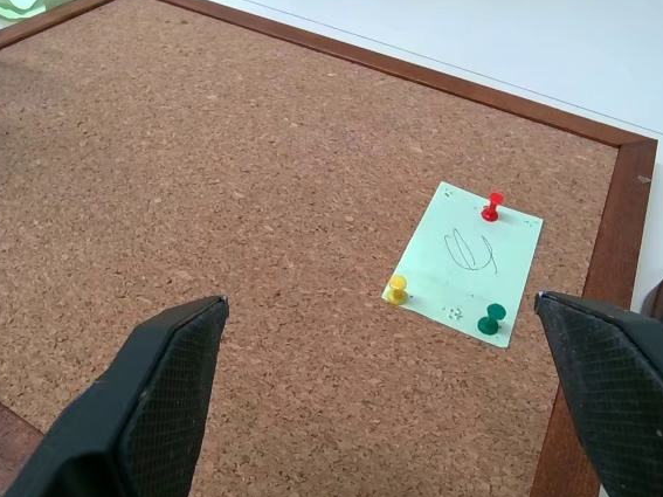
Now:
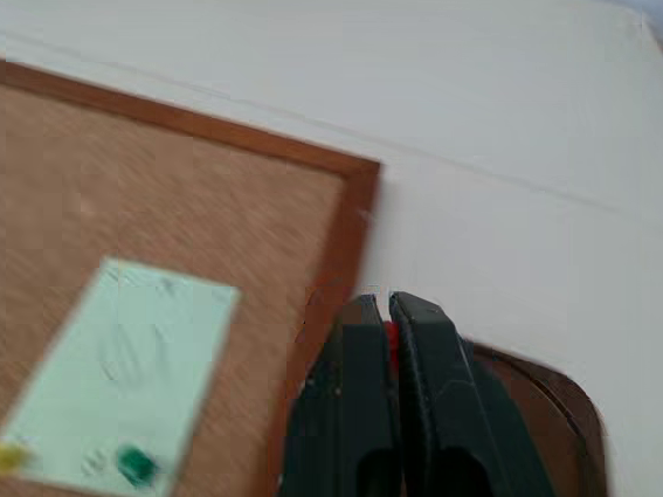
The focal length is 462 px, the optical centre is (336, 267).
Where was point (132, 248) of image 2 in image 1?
[454, 179]
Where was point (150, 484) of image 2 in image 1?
[494, 333]
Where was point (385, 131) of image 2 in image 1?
[646, 117]
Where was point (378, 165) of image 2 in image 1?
[656, 142]
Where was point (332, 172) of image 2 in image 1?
[607, 144]
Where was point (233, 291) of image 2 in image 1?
[536, 220]
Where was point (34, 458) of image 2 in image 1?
[414, 300]
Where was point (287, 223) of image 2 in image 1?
[573, 178]
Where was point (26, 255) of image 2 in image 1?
[382, 174]
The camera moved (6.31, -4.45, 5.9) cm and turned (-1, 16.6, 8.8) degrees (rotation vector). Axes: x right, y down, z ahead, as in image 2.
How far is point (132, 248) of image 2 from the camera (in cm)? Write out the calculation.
Match in image 1: (454, 179)
Lens distortion: small
Corrected for the turn = (454, 179) rotated by (1, -16.6, -8.8) degrees = (303, 167)
Parallax in x = 303 - 132 = 171 px
Pixels from centre = 303 - 336 = -33 px
Depth = (focal length · move right - pixels from centre · move ahead) / parallax = (462 · 6.31 - (-33) · 5.9) / 171 = (2915.22 - (-194.7)) / 171 = 3109.92 / 171 = 18.2 cm
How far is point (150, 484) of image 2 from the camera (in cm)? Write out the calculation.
Match in image 1: (494, 333)
Lens distortion: small
Corrected for the turn = (494, 333) rotated by (1, -16.6, -8.8) degrees = (362, 308)
Parallax in x = 362 - 150 = 212 px
Pixels from centre = 362 - 336 = 26 px
Depth = (focal length · move right - pixels from centre · move ahead) / parallax = (462 · 6.31 - 26 · 5.9) / 212 = (2915.22 - 153.4) / 212 = 2761.82 / 212 = 13.0 cm
